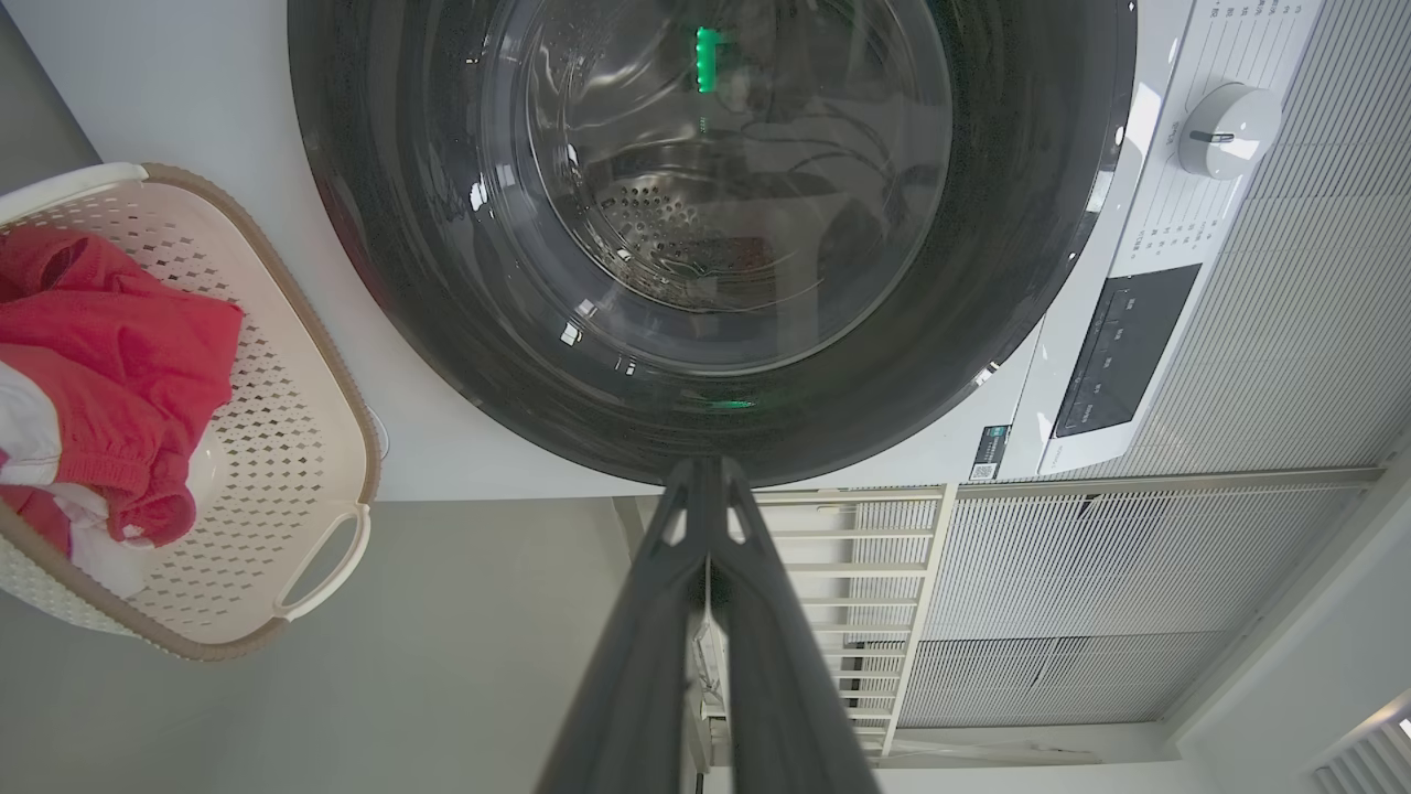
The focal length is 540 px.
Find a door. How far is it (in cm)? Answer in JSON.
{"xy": [706, 222], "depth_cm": 40.2}
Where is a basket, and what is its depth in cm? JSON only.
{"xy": [321, 486], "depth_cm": 45.0}
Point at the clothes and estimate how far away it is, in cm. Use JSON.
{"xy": [122, 364], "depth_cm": 29.3}
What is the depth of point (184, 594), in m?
0.361
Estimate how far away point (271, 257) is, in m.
0.375
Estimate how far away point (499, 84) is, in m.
0.330
